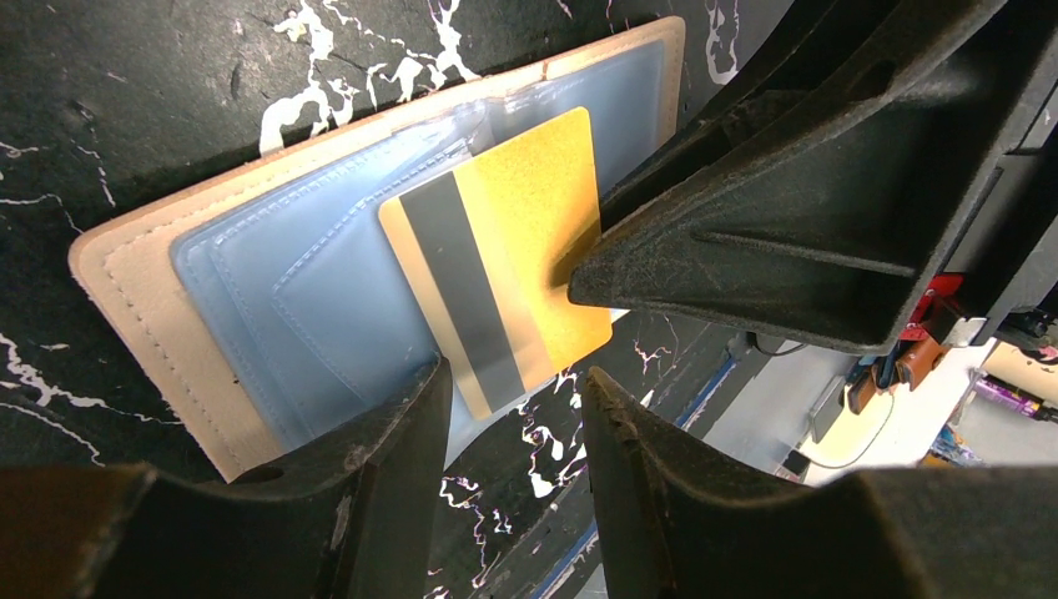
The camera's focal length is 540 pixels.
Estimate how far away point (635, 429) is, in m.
0.09
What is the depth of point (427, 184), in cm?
11.9
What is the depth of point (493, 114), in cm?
12.4
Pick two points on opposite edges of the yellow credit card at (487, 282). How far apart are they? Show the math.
True size ≈ 5.4 cm
Edges: (424, 313), (601, 228)
Size in pixels = sqrt((601 - 424)^2 + (313 - 228)^2) = 196 px
